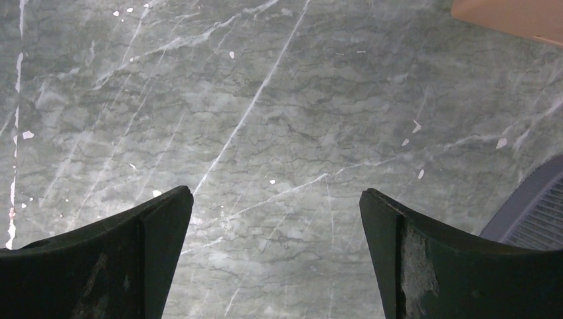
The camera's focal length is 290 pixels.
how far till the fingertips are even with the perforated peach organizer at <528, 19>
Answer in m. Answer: 0.129
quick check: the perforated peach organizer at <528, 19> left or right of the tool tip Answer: right
